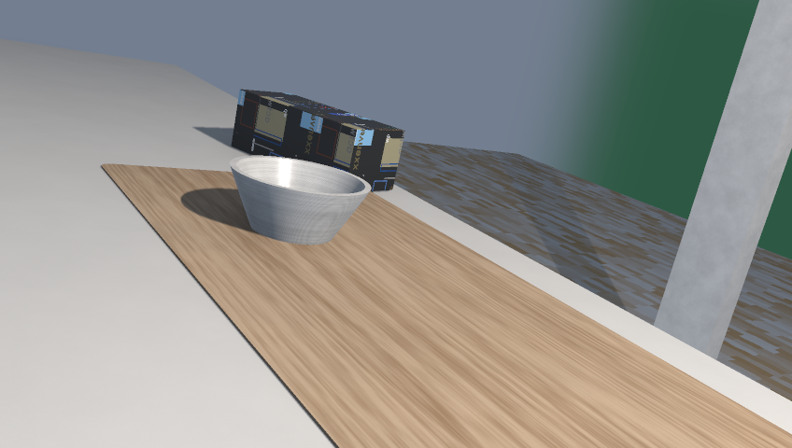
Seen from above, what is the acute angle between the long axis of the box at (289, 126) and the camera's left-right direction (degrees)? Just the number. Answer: 39
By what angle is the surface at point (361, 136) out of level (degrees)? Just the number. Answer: 90
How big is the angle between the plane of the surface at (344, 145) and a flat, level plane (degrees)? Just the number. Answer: 90
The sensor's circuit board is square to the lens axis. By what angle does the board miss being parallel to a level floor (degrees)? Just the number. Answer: 75
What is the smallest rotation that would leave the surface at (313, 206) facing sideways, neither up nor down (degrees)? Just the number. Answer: 26
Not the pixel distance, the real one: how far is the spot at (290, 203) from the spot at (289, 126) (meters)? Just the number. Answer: 0.256
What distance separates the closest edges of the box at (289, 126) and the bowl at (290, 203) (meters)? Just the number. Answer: 0.102
